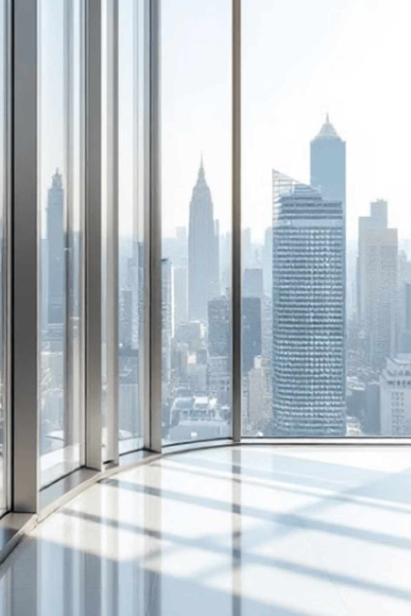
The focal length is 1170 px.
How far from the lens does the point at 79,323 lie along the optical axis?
6872 millimetres

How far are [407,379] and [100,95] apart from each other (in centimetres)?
314

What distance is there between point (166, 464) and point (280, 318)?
1.47m

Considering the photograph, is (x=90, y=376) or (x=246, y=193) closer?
(x=90, y=376)

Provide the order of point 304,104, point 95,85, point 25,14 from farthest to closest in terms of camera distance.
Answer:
1. point 304,104
2. point 95,85
3. point 25,14

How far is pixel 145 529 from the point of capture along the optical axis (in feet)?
19.0

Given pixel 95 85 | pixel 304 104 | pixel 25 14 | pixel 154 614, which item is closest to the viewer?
pixel 154 614

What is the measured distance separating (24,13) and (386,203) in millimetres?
3540

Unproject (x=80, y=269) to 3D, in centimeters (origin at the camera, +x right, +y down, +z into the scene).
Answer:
(-73, -22, 684)

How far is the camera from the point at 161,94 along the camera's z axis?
306 inches

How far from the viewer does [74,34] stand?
21.7 ft

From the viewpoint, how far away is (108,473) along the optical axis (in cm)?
700

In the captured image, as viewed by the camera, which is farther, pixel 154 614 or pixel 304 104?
pixel 304 104

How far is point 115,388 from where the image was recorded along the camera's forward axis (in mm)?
7333

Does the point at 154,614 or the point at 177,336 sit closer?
the point at 154,614

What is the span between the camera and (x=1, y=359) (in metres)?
5.60

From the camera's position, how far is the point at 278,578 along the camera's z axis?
5032 millimetres

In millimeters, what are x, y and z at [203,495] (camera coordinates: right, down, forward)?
(-16, 1021, 6570)

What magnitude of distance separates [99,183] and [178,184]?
1138 mm

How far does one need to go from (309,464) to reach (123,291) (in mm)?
1597

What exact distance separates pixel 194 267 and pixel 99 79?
1.73 meters

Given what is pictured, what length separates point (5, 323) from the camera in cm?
566

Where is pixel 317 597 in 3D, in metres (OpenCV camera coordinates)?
(0.44, 1.14, 4.81)
